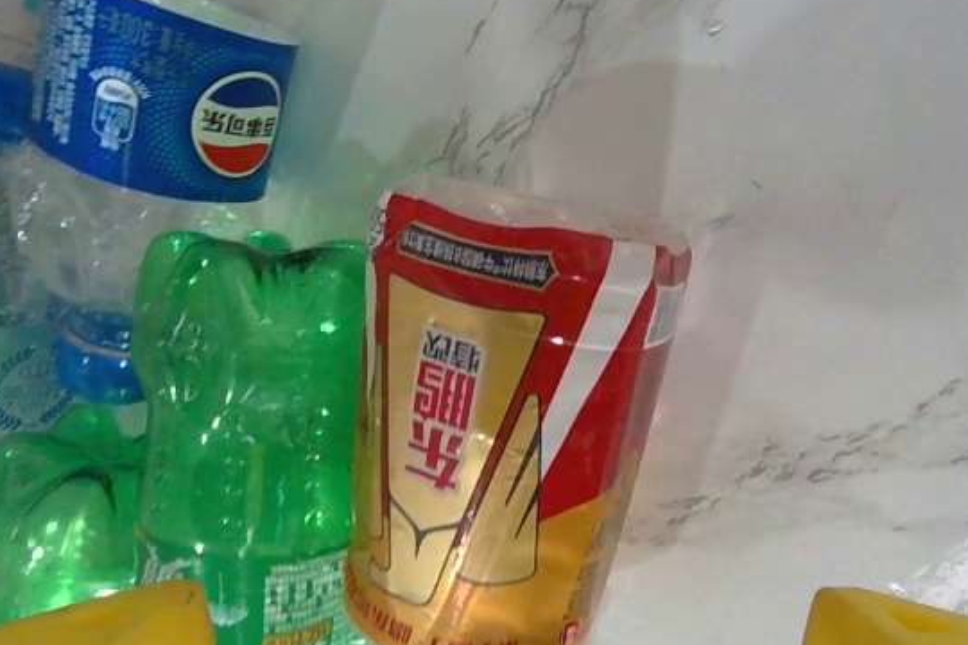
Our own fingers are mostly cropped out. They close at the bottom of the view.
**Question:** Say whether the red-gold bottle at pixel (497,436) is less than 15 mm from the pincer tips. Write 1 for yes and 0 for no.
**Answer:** 0

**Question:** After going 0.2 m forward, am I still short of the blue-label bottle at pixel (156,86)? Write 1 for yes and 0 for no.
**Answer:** 0

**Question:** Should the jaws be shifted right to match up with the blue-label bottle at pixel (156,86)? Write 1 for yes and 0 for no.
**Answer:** 0

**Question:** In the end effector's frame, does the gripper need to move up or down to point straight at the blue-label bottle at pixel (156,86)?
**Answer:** up

